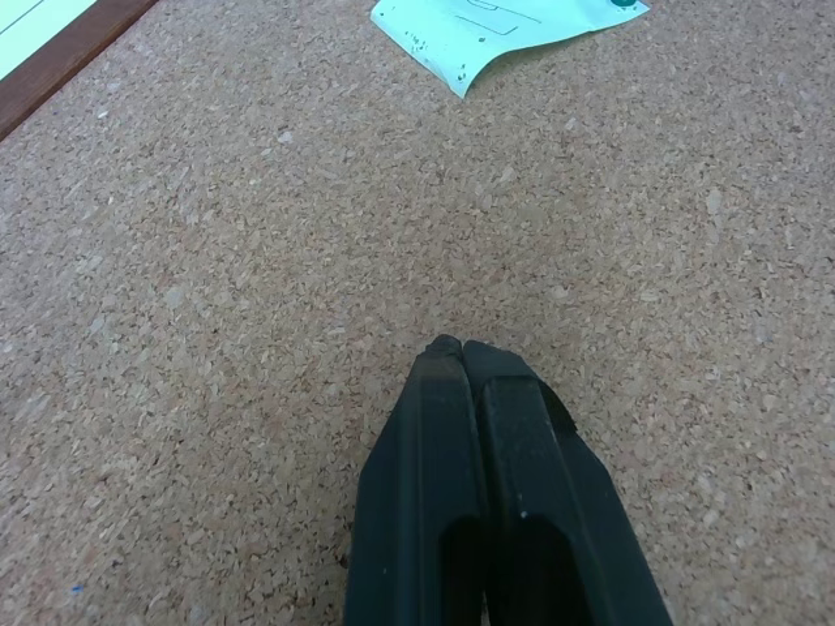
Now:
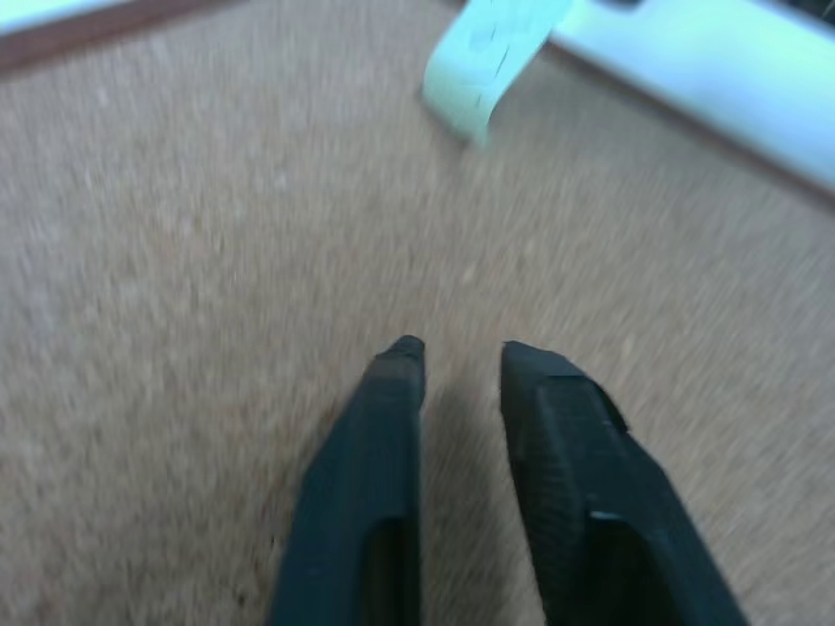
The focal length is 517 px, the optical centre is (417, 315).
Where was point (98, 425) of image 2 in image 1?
[177, 429]
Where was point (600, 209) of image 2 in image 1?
[650, 48]
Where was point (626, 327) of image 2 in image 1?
[708, 180]
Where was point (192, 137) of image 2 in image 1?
[191, 121]
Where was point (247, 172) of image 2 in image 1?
[252, 139]
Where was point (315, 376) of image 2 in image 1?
[366, 328]
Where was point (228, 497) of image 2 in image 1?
[310, 468]
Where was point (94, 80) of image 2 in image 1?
[89, 96]
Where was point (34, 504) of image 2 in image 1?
[142, 510]
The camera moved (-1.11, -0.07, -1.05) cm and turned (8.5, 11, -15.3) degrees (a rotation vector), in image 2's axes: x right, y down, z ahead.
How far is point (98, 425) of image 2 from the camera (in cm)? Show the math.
In image 1: (177, 429)
Lens distortion: small
Without the rotation = (177, 429) rotated by (-8.5, -11, 15.3) degrees = (-7, 437)
Disparity in x = -7 − 98 = -105 px
Pixels from centre = -7 − 417 = -424 px
Depth = (focal length × move right − pixels from centre × move ahead) ÷ disparity = (517 × (-1.11) − (-424) × (-1.05)) ÷ (-105) = (-573.87 − 445.2) ÷ (-105) = -1019.07 ÷ (-105) = 9.7 cm
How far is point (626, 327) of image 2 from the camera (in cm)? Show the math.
In image 1: (708, 180)
Lens distortion: small
Without the rotation = (708, 180) rotated by (-8.5, -11, 15.3) degrees = (599, 327)
Disparity in x = 599 − 626 = -27 px
Pixels from centre = 599 − 417 = 182 px
Depth = (focal length × move right − pixels from centre × move ahead) ÷ disparity = (517 × (-1.11) − 182 × (-1.05)) ÷ (-27) = (-573.87 − (-191.1)) ÷ (-27) = -382.77 ÷ (-27) = 14.2 cm
